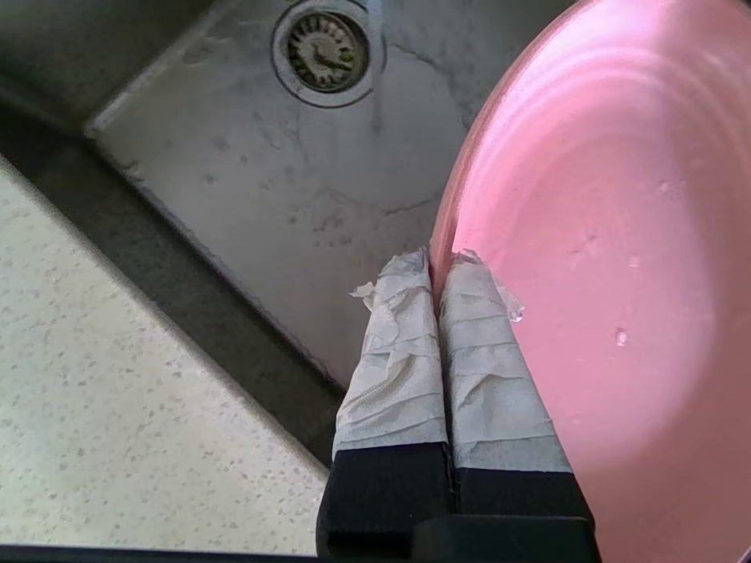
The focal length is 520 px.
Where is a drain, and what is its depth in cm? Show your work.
Pixel: (319, 38)
Opposite edges: (272, 53), (368, 53)
Size in the image = 368 - 272 = 96 px
Physical size ~ 10.8 cm
Distance = focal length * physical size / size in the image = 520 * 10.8 / 96 = 58.5 cm
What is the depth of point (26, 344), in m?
0.301
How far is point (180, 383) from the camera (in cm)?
30.6
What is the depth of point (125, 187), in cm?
53.7
